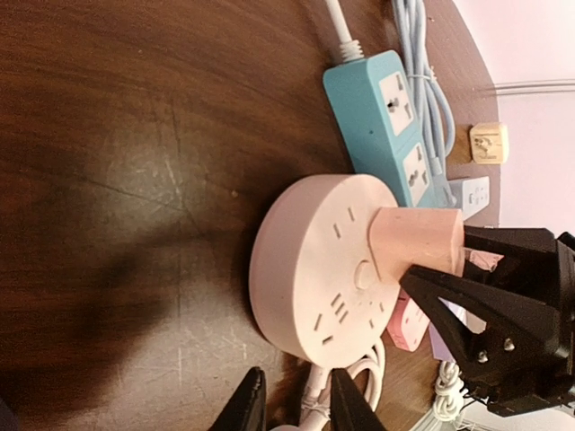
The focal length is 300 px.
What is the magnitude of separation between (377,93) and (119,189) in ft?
0.43

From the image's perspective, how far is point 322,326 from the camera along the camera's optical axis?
0.13 meters

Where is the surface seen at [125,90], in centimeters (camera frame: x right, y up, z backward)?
(-6.2, 4.9, -9.1)

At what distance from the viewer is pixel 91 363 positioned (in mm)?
87

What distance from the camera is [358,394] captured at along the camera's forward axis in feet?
0.24

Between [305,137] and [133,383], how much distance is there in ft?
0.47

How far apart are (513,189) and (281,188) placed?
2.672ft

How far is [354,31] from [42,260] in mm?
223

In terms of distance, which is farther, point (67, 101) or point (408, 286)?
point (408, 286)

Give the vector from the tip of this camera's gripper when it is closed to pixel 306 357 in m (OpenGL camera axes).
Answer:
(0.004, -0.006, -0.032)

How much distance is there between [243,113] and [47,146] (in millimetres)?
83

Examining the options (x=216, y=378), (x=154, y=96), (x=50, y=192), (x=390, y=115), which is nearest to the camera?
(x=50, y=192)

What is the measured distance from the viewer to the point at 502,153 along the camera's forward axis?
1.223ft

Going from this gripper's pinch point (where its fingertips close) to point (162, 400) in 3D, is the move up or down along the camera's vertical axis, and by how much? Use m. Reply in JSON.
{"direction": "down", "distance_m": 0.023}

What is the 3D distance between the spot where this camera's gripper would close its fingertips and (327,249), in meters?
0.06

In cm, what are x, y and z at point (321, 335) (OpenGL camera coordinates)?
(1.1, -4.9, -12.8)

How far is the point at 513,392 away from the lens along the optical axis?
4.46 inches

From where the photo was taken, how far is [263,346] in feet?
0.48

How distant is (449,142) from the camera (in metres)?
0.23

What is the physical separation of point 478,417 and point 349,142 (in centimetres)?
93.8

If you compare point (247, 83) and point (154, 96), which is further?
point (247, 83)

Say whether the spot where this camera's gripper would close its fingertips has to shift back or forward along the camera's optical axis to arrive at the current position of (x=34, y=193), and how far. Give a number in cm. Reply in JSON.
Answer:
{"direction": "back", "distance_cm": 2.1}

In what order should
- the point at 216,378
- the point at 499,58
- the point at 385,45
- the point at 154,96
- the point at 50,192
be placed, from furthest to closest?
1. the point at 499,58
2. the point at 385,45
3. the point at 216,378
4. the point at 154,96
5. the point at 50,192

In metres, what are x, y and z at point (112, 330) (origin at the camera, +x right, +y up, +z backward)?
(-0.067, -0.039, -0.093)

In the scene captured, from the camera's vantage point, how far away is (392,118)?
0.524 feet

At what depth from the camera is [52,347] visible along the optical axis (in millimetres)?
77

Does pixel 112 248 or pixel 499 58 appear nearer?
pixel 112 248
